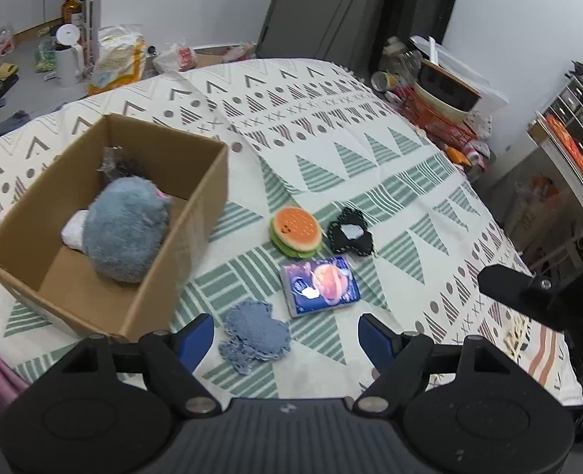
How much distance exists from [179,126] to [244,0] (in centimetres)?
126.5

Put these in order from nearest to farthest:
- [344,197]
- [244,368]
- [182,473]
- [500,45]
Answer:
[182,473] → [244,368] → [344,197] → [500,45]

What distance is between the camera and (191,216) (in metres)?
0.208

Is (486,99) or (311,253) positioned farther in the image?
(486,99)

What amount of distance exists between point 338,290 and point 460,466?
0.241 meters

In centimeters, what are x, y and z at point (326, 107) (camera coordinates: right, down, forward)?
(6.5, -23.7, 50.0)

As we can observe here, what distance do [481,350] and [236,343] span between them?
196 millimetres

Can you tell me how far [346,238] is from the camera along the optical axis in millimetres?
311

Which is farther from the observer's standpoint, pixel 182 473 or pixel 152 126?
pixel 152 126

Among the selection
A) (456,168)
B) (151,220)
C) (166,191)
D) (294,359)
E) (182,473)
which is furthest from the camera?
(456,168)

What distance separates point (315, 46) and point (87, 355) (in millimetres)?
1453

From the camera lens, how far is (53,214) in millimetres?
210

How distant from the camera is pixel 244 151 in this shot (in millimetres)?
361

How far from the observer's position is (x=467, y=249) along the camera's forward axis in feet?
1.311

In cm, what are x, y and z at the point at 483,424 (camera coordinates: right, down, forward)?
(4.2, 4.0, 4.4)

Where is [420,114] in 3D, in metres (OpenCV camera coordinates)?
(0.279, -0.267, 0.559)

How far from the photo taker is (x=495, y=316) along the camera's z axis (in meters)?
0.364

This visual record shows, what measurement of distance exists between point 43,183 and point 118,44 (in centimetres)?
100.8

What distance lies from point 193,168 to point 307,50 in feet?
4.164

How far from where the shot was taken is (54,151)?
0.292 m

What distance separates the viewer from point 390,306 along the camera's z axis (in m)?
0.305

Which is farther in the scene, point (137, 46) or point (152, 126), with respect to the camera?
point (137, 46)

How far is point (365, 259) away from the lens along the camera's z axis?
327 mm
